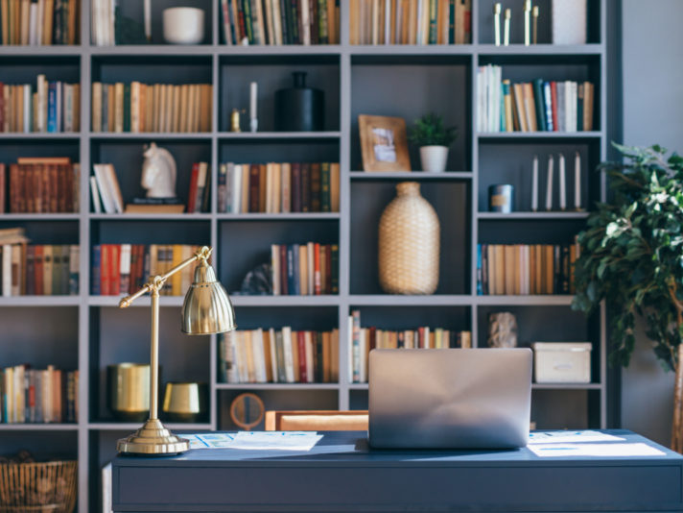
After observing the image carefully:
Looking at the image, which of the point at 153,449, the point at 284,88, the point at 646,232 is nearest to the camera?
the point at 153,449

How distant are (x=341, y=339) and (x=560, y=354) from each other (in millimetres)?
1014

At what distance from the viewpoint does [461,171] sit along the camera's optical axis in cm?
370

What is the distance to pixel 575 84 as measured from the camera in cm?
352

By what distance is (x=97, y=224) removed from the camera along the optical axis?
12.1 feet

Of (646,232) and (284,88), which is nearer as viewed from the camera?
(646,232)

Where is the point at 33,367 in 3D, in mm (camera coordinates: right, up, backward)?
(-1552, -558, -3736)

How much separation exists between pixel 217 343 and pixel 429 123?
145 cm

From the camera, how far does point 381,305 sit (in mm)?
3565

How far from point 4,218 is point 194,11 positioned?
4.35ft

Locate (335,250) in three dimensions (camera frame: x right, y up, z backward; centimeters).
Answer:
(-3, 3, -350)

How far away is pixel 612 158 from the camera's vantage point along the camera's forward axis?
3.63m

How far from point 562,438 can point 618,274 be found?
1.34 metres

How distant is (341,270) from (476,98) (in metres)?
1.02

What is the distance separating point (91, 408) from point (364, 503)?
6.95ft

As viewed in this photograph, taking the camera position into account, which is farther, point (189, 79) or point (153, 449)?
point (189, 79)

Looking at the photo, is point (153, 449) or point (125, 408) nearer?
point (153, 449)

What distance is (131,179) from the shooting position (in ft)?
12.4

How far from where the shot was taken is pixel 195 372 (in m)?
3.74

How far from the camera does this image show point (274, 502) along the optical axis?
1813 millimetres

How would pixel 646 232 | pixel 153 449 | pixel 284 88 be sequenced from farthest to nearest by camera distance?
pixel 284 88 → pixel 646 232 → pixel 153 449

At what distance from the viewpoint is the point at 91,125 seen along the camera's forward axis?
3.55 metres

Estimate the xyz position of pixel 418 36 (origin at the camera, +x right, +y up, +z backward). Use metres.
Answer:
(0.37, 1.05, -3.54)
